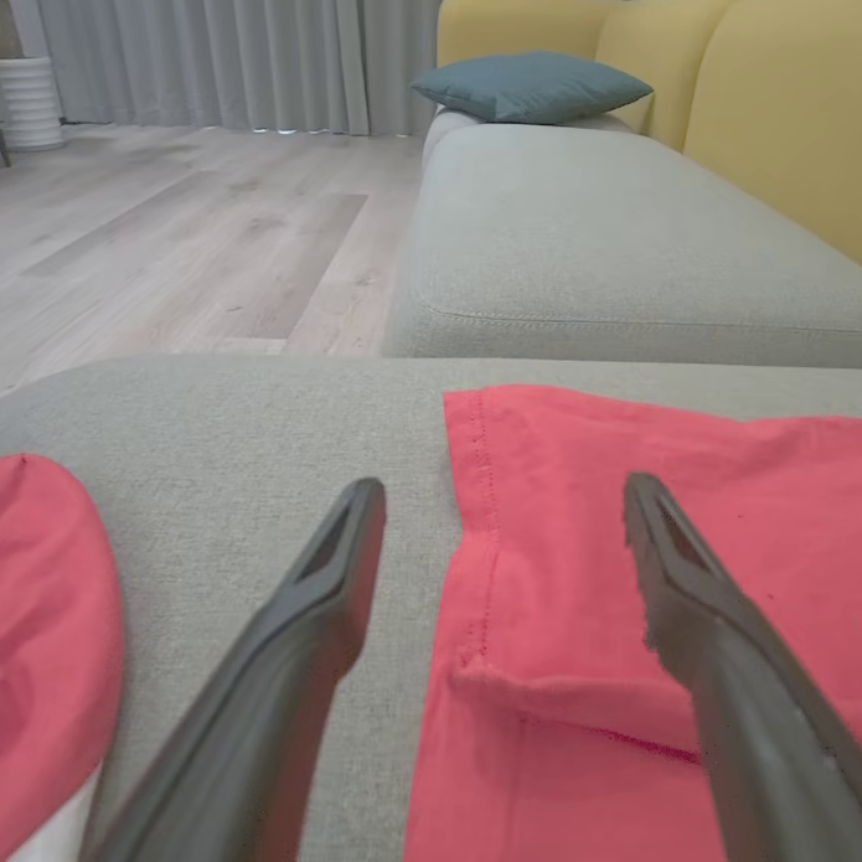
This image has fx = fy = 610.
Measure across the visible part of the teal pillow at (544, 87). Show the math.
Physical span ≈ 65.2 cm
Edge pixels: (413, 87), (650, 87)
Apparent span = 650 - 413 = 237 px
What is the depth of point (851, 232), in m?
0.807
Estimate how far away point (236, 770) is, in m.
0.056
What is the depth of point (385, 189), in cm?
234.9
